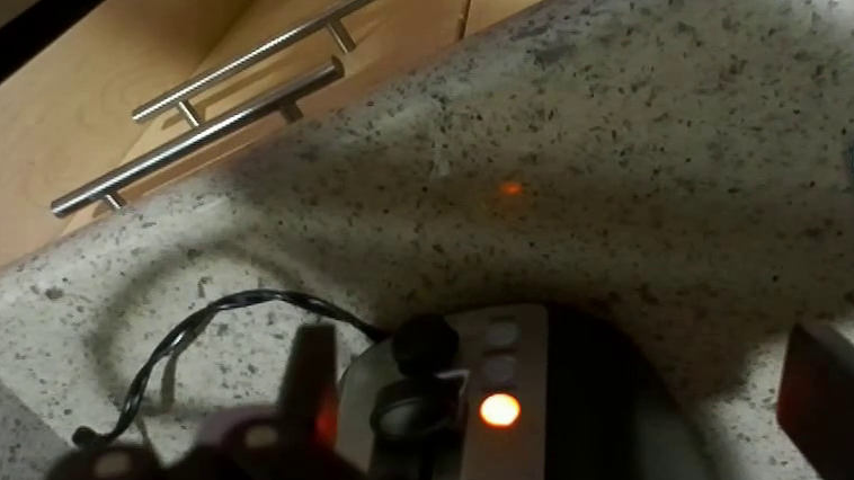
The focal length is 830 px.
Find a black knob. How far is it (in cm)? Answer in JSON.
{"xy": [427, 341], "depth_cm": 33.9}
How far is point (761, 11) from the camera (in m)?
0.293
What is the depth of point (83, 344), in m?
0.430
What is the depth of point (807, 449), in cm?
15.1
